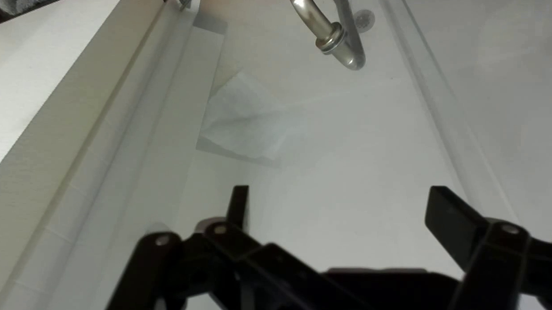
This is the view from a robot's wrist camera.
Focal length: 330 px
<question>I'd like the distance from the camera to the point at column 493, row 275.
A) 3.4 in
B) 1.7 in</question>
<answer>A</answer>
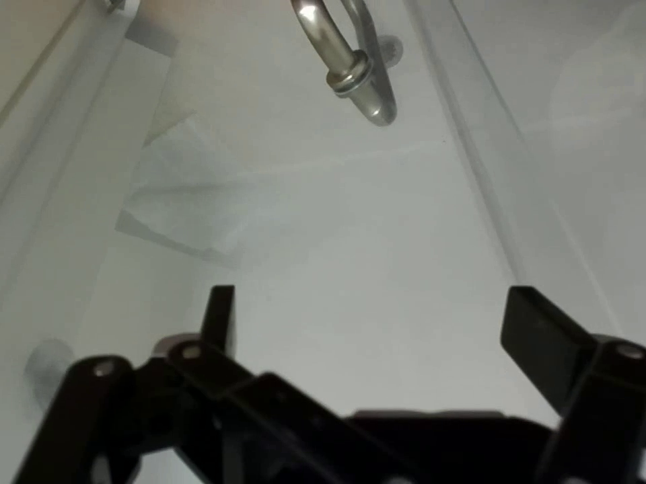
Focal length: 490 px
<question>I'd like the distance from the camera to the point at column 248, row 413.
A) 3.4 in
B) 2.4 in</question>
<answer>A</answer>
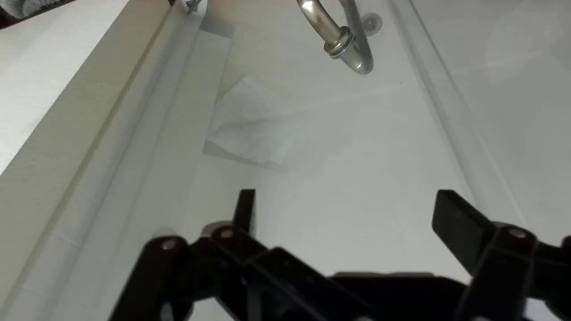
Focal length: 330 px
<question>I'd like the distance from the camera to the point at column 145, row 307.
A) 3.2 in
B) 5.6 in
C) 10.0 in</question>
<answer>A</answer>
